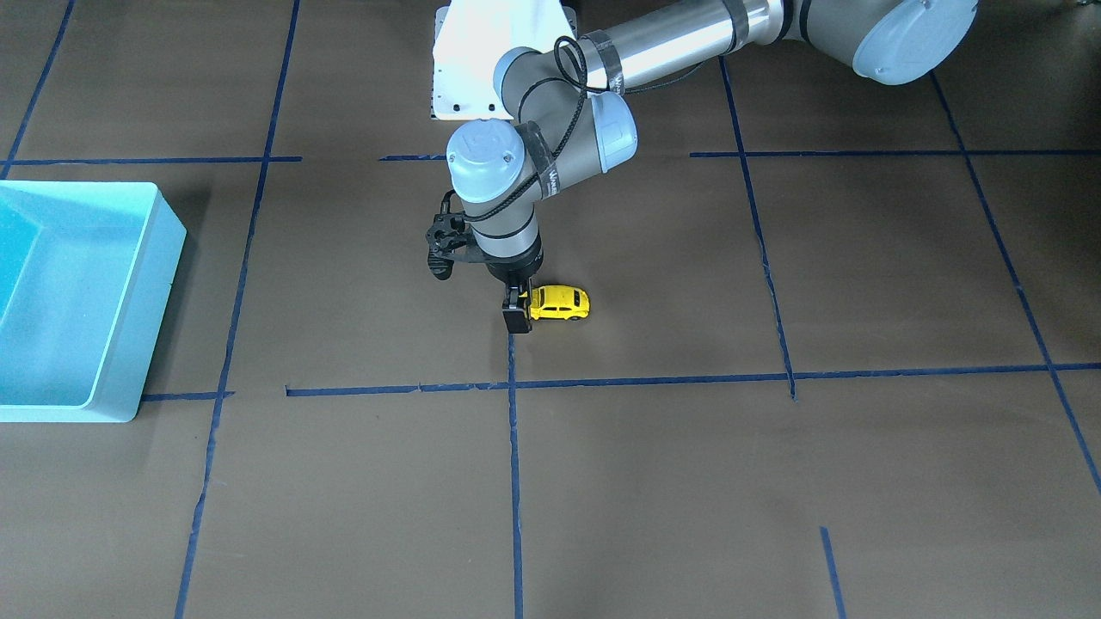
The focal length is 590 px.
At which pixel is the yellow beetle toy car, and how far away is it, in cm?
(549, 302), 85.2 cm
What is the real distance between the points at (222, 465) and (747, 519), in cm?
68.8
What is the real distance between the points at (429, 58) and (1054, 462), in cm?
115.7
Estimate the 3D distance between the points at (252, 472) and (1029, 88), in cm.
148.0
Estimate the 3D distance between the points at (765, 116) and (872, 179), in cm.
21.3
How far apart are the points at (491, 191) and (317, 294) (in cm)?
42.6
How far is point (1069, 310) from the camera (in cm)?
92.5
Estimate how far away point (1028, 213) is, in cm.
100.6
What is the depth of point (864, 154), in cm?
102.5
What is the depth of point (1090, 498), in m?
0.805
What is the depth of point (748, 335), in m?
0.882
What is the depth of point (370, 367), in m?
0.839
